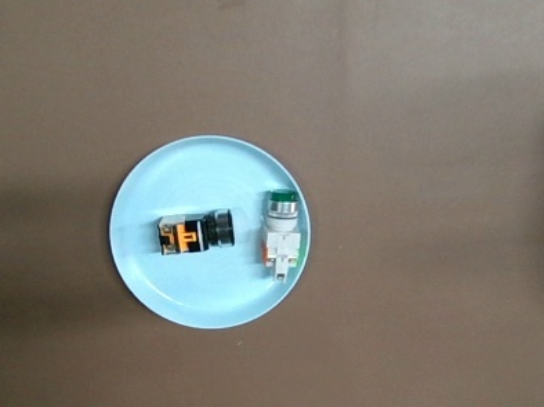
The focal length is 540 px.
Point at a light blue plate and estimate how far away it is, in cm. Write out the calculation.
Position in the image: (220, 287)
Edge pixels: (140, 162), (279, 301)
Apparent size = sqrt((279 - 140)**2 + (301 - 162)**2) = 197 px
Physical size ~ 18.4 cm
Distance = focal length * physical size / apparent size = 540 * 18.4 / 197 = 50.4 cm
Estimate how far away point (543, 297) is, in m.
0.54
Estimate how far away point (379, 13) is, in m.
0.46
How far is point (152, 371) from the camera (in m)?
0.56
